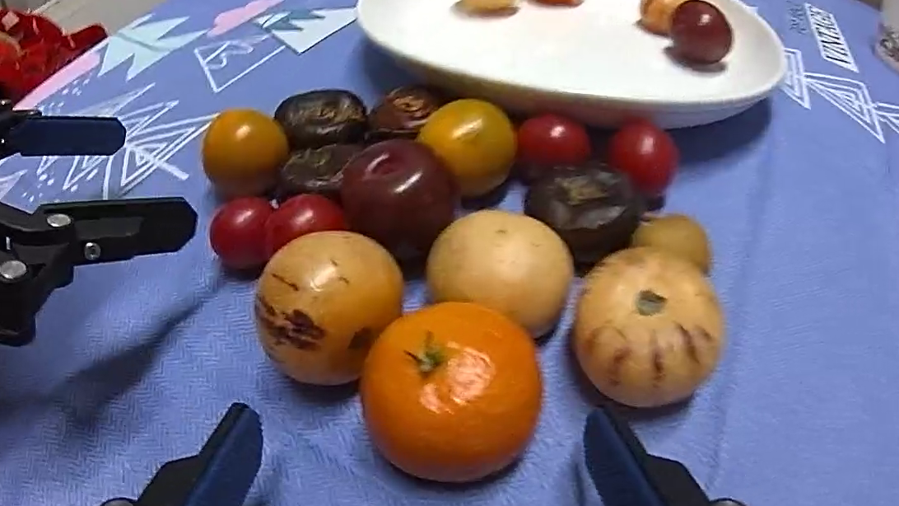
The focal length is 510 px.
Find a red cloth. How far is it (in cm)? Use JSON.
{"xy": [19, 37], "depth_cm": 63.5}
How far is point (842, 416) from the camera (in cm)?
12.1
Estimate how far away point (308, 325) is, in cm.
12.3
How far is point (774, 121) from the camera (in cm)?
22.6
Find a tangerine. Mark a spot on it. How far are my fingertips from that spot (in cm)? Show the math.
Where the fingertips would meet: pixel (425, 420), depth ≈ 12.9 cm
Tangerine: pixel (449, 379), depth ≈ 10.9 cm
Ahead = object depth - fingertip depth = 10.9 - 12.9 = -2.0 cm
Right of the fingertips ≈ 0.5 cm
Down from the fingertips ≈ -1.5 cm
Total distance = sqrt(ahead^2 + right^2 + down^2) = sqrt((-2.0)^2 + 0.5^2 + (-1.5)^2) = 2.5 cm
